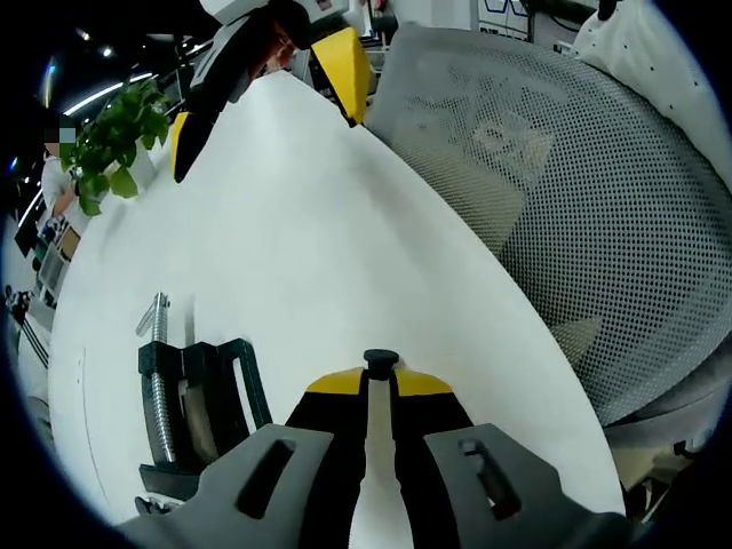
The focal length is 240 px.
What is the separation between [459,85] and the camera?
17.7 cm

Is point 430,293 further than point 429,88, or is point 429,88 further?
point 429,88

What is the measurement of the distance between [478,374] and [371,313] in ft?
0.255

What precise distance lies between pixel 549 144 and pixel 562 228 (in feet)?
0.214

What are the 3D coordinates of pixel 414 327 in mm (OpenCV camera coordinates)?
(25, 38, 145)

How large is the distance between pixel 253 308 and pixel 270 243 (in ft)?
0.207

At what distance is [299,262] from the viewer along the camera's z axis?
183mm

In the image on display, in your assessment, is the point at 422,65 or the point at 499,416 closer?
the point at 499,416

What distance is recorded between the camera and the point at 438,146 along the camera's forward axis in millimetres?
219

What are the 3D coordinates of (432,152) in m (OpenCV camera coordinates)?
(0.060, -0.117, 0.226)

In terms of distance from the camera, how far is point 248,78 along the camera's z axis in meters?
0.129

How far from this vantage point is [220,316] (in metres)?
0.163

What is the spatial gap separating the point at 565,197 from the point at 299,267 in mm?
211

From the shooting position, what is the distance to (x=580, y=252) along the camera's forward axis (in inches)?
5.06

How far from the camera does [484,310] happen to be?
145 millimetres

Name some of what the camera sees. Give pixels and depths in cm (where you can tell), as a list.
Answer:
- grey mesh chair (572, 206)
- small black rubber stopper (381, 361): 12.1 cm

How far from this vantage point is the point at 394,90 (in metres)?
0.243

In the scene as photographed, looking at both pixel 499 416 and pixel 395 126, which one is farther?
pixel 395 126
